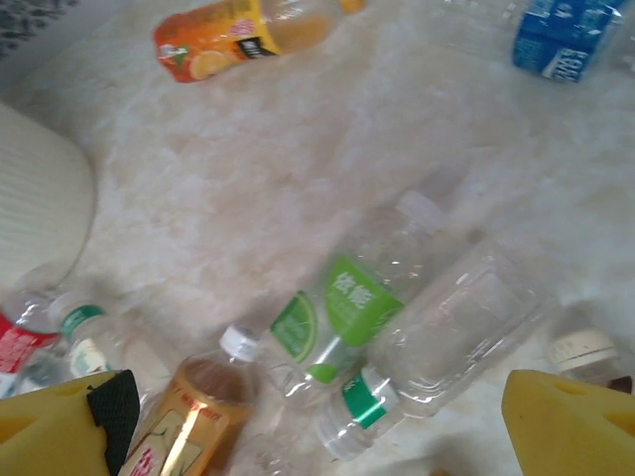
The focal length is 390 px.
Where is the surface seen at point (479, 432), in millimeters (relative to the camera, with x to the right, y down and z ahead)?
(105, 123, 250)

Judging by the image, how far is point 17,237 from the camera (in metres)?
0.375

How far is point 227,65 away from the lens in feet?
1.280

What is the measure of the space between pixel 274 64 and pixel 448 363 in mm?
322

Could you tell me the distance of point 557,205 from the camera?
0.860 ft

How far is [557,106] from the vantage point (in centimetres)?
27.6

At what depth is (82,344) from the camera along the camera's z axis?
12.88 inches

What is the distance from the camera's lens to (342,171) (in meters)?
0.333

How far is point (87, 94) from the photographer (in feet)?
1.667

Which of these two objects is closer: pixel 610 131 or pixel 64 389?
pixel 64 389

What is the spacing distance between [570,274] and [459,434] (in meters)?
0.127

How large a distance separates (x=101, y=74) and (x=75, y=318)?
33.2 cm

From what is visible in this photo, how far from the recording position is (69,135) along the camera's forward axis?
0.504 meters

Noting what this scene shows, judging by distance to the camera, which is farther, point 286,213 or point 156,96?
point 156,96

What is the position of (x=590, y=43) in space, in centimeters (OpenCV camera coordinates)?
(16.2, -11.9, 23.0)

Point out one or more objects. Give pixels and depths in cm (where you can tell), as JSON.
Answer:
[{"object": "green neck band", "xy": [364, 399]}, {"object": "green-labelled bottle", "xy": [342, 307], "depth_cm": 24.7}, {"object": "blue-labelled bottle", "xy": [562, 39], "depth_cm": 23.6}, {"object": "tan-labelled bottle", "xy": [189, 421], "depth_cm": 26.5}]

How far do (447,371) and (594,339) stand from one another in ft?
0.268
